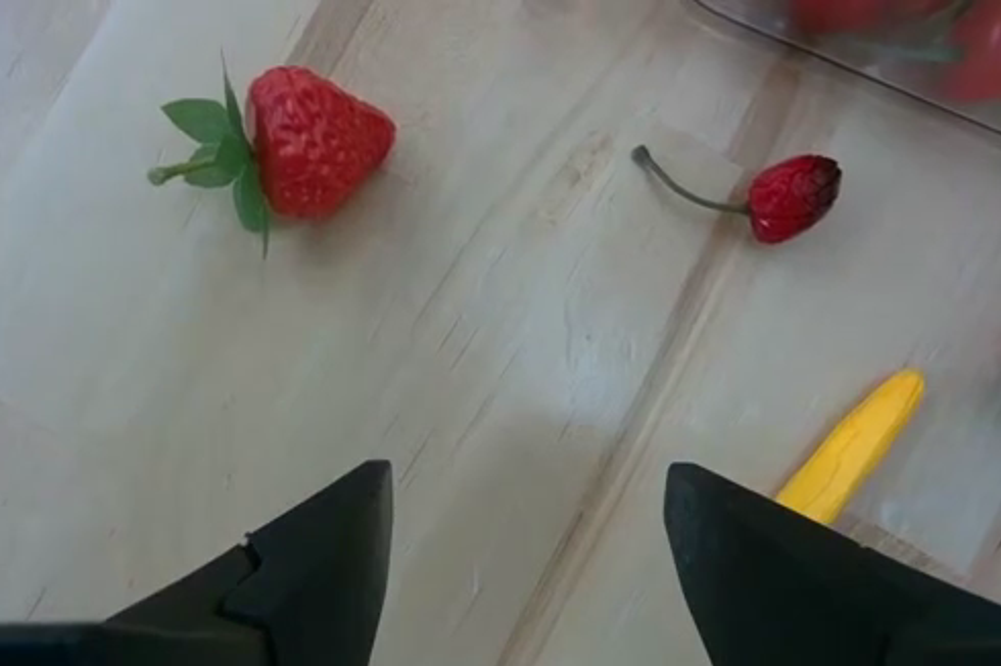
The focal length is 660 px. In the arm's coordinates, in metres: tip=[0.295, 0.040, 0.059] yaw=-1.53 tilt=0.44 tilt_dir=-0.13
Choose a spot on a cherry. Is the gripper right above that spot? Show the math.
Cherry: at (789, 191)
Going straight down, the gripper lands at: (494, 470)
Error right in the image ≈ 0.069 m
Error up in the image ≈ 0.066 m
Image right, in the arm's axes = (cos(yaw), sin(yaw)) = (cos(-1.53), sin(-1.53)) = (0.041, -0.999)
Image up, in the arm's axes = (-sin(yaw), cos(yaw)) = (0.999, 0.041)
Move = error right × image right + error up × image up = 0.069 × (0.041, -0.999) + 0.066 × (0.999, 0.041) = (0.069, -0.066) m
Goal = tip + move = (0.295, 0.040) + (0.069, -0.066) = (0.364, -0.026) m
Length of the move = √(0.069² + (-0.066)²) = 0.095 m
Lined up (within 0.02 m)? 0.095 ≥ 0.02, so no
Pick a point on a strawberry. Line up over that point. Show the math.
Strawberry: at (303, 141)
Going straight down, the gripper lands at: (494, 470)
Error right in the image ≈ -0.042 m
Error up in the image ≈ 0.071 m
Image right, in the arm's axes = (cos(yaw), sin(yaw)) = (cos(-1.53), sin(-1.53)) = (0.041, -0.999)
Image up, in the arm's axes = (-sin(yaw), cos(yaw)) = (0.999, 0.041)
Move = error right × image right + error up × image up = -0.042 × (0.041, -0.999) + 0.071 × (0.999, 0.041) = (0.069, 0.045) m
Goal = tip + move = (0.295, 0.040) + (0.069, 0.045) = (0.364, 0.085) m
Length of the move = √(0.069² + 0.045²) = 0.082 m
Lined up already (within 0.02 m)? 0.082 ≥ 0.02, so no
